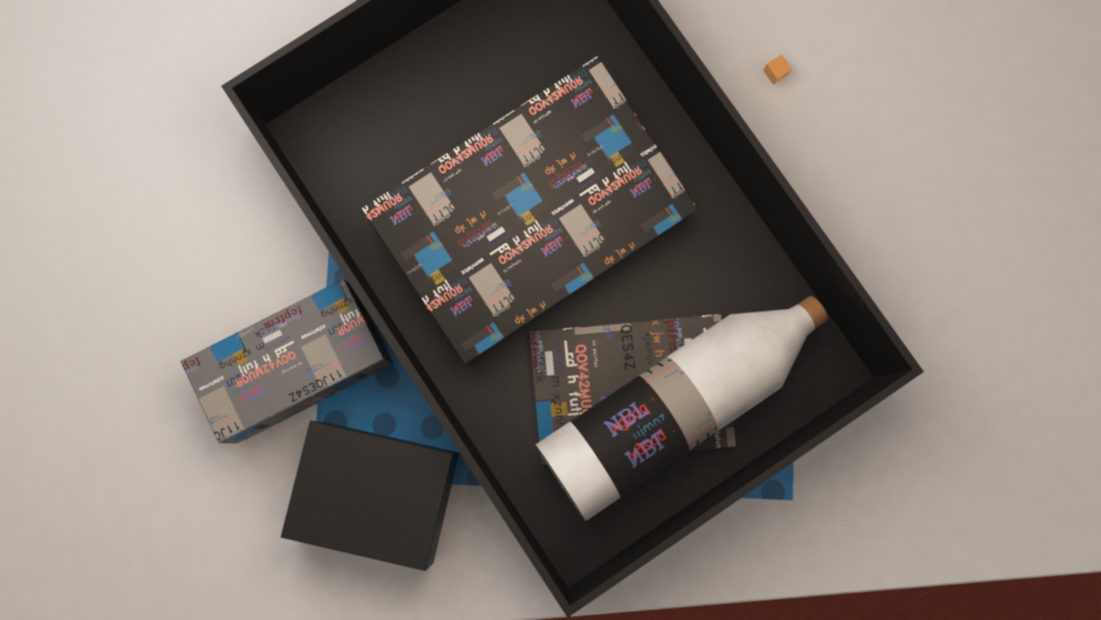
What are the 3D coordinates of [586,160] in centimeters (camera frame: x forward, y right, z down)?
(103.8, 3.6, -15.0)

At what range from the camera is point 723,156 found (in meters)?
1.09

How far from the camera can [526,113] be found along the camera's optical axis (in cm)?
103.4

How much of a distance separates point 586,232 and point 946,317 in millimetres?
394

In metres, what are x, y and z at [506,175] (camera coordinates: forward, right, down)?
(1.032, -0.044, -0.134)

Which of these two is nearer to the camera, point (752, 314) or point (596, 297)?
point (752, 314)

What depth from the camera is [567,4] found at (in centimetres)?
113.0

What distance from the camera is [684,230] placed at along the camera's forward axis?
3.603 feet

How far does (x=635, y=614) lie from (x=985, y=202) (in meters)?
0.98

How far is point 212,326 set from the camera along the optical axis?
1.09 metres

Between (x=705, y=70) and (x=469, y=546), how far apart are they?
53.1 cm

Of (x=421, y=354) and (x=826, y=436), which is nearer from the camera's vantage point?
(x=826, y=436)

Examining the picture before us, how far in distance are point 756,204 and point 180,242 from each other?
612 millimetres

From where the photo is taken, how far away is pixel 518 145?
1.03m

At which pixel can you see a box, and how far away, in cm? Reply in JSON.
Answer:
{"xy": [529, 209], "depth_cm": 103.3}

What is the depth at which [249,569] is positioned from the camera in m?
1.06

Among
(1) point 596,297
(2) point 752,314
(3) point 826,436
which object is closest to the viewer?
(3) point 826,436

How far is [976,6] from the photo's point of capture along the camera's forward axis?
44.58 inches
